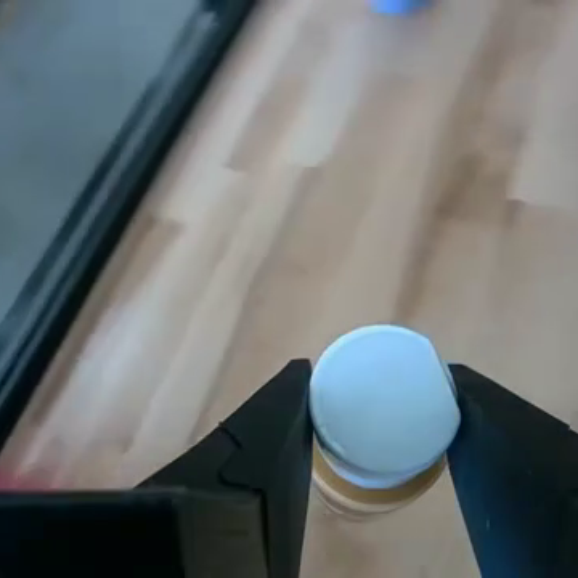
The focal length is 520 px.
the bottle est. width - 25 mm
